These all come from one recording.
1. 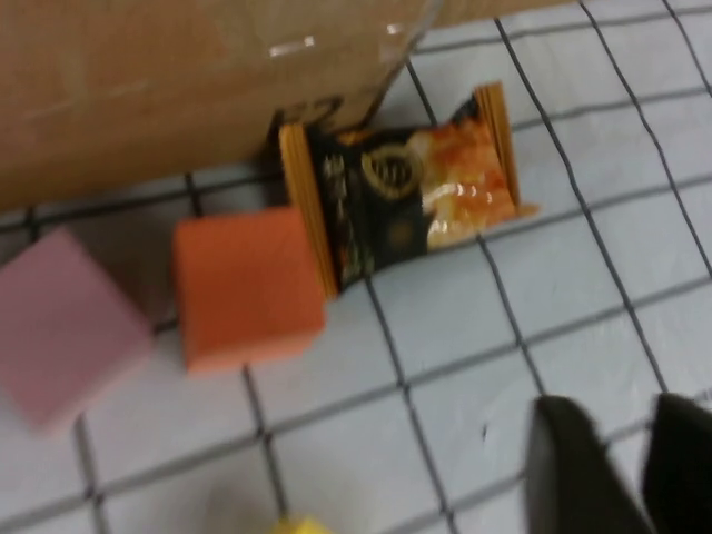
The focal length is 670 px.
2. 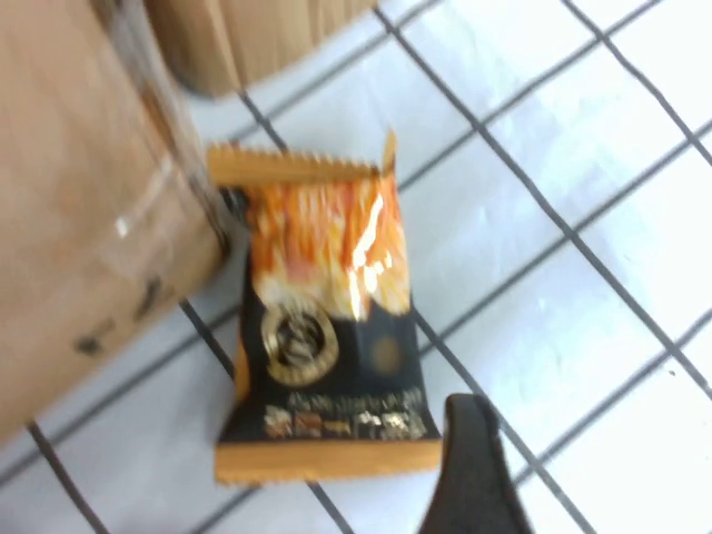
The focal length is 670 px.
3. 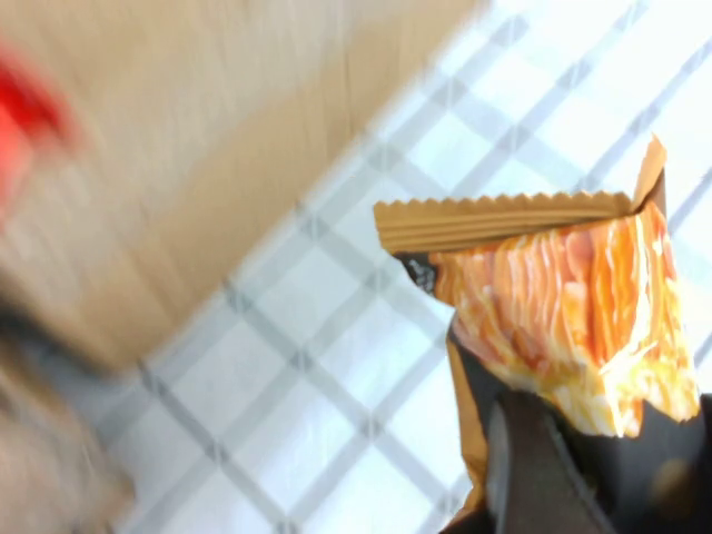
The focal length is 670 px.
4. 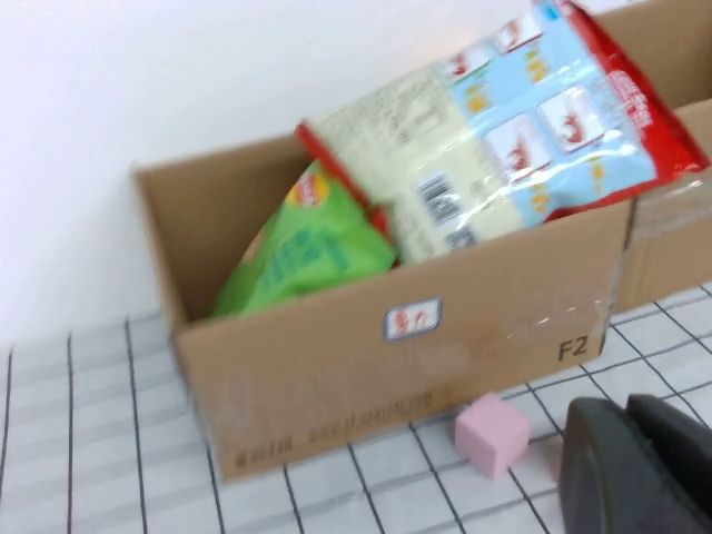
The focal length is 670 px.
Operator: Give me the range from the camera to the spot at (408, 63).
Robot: Measured from the camera, the spot at (408, 63) is 56.0 cm away.
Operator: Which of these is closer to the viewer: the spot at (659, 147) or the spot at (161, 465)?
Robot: From the camera's viewpoint, the closer of the spot at (659, 147) and the spot at (161, 465) is the spot at (659, 147).
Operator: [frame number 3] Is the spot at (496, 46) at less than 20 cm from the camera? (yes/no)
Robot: No.
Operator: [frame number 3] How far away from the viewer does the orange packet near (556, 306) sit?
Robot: The z-distance from the camera to the orange packet near (556, 306) is 9.9 cm.
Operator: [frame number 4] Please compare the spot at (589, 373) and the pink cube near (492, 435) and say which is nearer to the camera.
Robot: Of the spot at (589, 373) and the pink cube near (492, 435), the shallower in depth is the pink cube near (492, 435).
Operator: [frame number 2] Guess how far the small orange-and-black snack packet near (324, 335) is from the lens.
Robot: Seen from the camera, the small orange-and-black snack packet near (324, 335) lies at a depth of 16.9 cm.
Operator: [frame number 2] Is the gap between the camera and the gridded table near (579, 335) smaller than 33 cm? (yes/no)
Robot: Yes.
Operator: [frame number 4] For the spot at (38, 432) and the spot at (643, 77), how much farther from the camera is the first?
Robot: Subtracting the depth of the spot at (643, 77) from that of the spot at (38, 432) gives 9.3 cm.
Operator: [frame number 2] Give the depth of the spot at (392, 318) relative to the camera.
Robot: In camera coordinates, the spot at (392, 318) has a depth of 17.1 cm.
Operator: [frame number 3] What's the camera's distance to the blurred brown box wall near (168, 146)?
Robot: The camera's distance to the blurred brown box wall near (168, 146) comes out to 22.8 cm.
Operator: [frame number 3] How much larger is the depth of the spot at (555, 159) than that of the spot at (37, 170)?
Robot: The depth gap between the spot at (37, 170) and the farther spot at (555, 159) is 15.1 cm.
